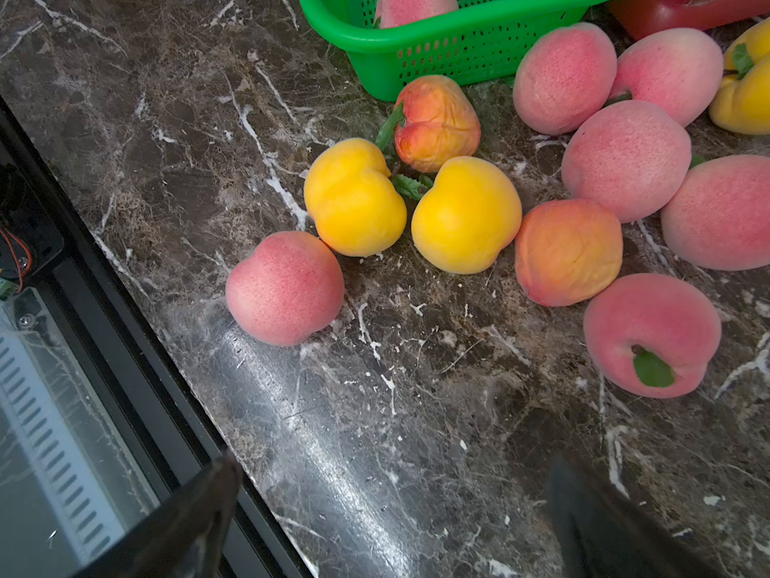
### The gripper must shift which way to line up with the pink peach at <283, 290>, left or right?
left

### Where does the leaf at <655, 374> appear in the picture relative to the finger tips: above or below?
Above.

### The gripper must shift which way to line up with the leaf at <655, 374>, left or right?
right

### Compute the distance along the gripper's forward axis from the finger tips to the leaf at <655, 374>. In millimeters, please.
86

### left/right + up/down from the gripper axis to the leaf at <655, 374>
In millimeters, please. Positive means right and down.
[150, 39]

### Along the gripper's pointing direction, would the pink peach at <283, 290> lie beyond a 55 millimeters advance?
Yep.

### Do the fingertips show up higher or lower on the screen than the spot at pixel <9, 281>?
Lower.

